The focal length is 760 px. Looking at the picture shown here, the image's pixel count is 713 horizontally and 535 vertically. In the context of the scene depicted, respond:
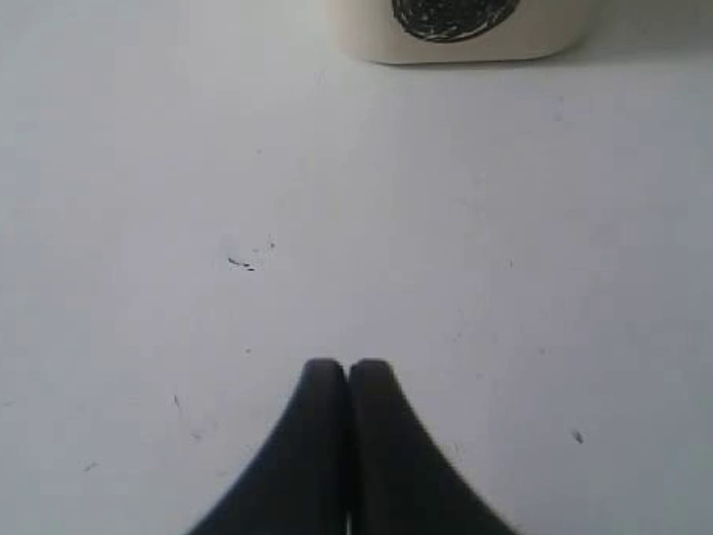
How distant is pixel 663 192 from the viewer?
1.070ft

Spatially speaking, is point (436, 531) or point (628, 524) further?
point (628, 524)

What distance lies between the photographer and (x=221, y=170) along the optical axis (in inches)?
13.67

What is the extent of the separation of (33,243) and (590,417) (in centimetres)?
22.5

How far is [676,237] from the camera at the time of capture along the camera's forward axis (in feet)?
1.007

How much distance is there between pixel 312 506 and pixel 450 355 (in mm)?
193

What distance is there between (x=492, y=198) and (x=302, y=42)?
0.537 feet

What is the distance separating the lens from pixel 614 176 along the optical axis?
33.5 cm

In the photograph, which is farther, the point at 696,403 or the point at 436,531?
the point at 696,403

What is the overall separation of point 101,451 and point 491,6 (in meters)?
0.263

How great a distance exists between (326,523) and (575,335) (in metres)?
0.211

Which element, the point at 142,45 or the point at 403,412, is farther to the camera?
the point at 142,45

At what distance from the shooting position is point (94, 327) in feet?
0.927

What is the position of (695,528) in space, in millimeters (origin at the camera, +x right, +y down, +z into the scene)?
(94, 72, 223)

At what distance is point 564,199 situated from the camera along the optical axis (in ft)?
1.067

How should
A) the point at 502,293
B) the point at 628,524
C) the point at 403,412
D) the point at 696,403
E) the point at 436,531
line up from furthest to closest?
1. the point at 502,293
2. the point at 696,403
3. the point at 628,524
4. the point at 403,412
5. the point at 436,531

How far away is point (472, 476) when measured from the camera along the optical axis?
23.5 centimetres

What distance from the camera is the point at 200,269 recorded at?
30.2cm

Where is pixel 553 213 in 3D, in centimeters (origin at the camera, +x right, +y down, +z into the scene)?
(8.1, -2.2, 31.9)

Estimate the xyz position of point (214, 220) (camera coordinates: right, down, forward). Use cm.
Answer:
(-6.0, -2.0, 32.2)

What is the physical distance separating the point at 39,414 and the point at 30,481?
0.080 feet

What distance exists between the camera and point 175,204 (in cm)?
33.1

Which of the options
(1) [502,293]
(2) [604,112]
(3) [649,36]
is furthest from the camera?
(3) [649,36]
